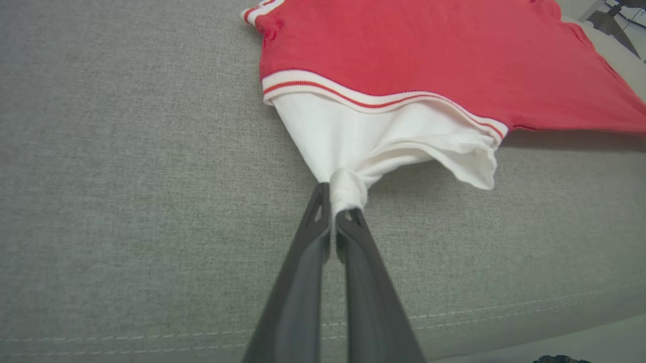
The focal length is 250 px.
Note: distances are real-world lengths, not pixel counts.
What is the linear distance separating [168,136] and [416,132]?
14.5 centimetres

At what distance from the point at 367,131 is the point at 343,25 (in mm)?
103

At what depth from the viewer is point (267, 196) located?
13.6cm

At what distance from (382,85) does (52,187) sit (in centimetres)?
20.1

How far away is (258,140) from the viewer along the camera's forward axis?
0.147 m

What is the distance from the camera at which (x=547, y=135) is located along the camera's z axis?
20.3 cm

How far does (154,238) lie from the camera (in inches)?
4.65

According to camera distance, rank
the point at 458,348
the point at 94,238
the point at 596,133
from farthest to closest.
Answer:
1. the point at 596,133
2. the point at 458,348
3. the point at 94,238

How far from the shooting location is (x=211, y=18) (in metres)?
0.182

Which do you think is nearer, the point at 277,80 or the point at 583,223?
the point at 277,80

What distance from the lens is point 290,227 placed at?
0.436 ft

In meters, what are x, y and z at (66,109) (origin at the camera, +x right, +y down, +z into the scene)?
(-0.143, -0.035, 0.130)

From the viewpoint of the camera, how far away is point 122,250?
4.47 inches

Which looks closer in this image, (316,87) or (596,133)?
(316,87)

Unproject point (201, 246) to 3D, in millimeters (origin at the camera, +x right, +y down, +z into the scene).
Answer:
(-61, 37, 121)

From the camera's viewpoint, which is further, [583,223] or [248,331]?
[583,223]

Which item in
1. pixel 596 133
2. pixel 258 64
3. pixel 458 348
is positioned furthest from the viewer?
pixel 596 133

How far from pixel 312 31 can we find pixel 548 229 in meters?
0.222

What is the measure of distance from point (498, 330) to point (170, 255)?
18.6 cm

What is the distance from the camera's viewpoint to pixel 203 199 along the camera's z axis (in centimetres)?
12.9

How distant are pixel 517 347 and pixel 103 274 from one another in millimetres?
227

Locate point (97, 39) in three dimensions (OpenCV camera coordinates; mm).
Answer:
(-148, -87, 154)

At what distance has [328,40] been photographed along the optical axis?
0.184m
